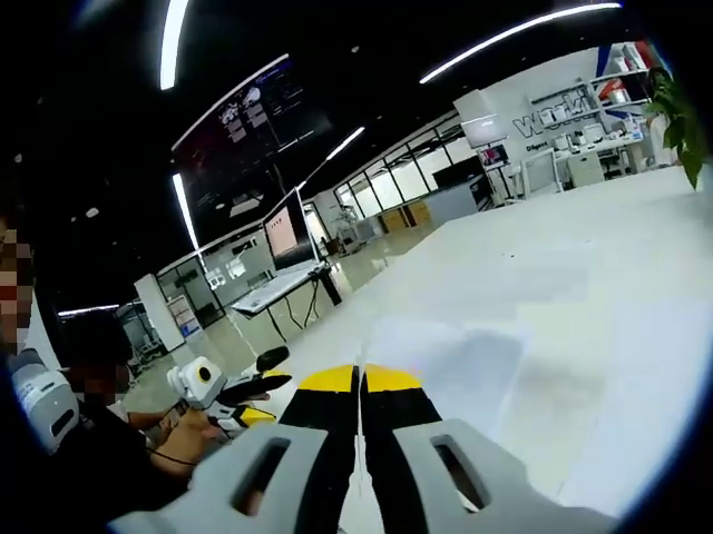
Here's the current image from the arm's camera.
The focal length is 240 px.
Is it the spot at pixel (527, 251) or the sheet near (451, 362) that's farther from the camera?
the spot at pixel (527, 251)
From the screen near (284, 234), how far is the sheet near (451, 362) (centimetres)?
67.5 centimetres
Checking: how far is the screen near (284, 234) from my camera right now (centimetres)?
78.8 centimetres
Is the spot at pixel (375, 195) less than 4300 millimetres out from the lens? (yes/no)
no
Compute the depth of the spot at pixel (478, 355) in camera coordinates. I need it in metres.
0.272 metres
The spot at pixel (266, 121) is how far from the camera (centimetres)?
61.0 centimetres
